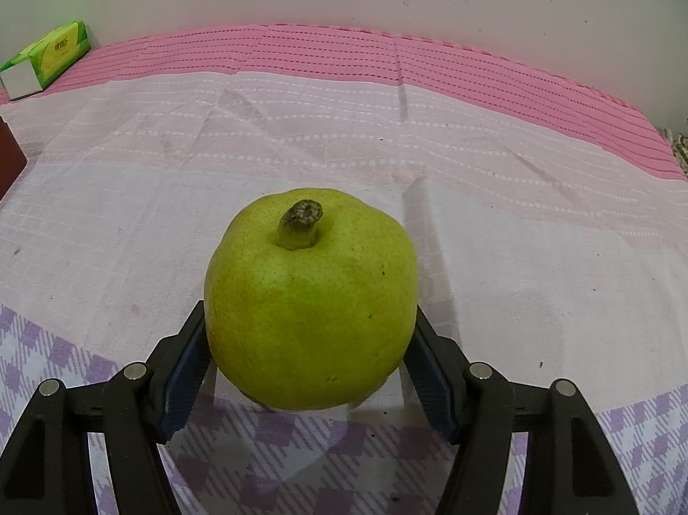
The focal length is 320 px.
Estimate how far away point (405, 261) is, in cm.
8.1
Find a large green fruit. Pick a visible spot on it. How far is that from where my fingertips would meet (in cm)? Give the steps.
Where the fingertips would meet: at (309, 313), depth ≈ 12.9 cm
Large green fruit: at (310, 303), depth ≈ 7.0 cm
Ahead = object depth - fingertip depth = 7.0 - 12.9 = -5.9 cm
Right of the fingertips ≈ 0.0 cm
Down from the fingertips ≈ -1.9 cm
Straight-line distance = √(ahead² + right² + down²) = √((-5.9)² + 0.0² + (-1.9)²) = 6.2 cm
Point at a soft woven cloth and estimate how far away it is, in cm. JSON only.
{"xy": [569, 249], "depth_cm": 13.6}
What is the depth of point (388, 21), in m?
0.31
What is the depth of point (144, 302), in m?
0.12
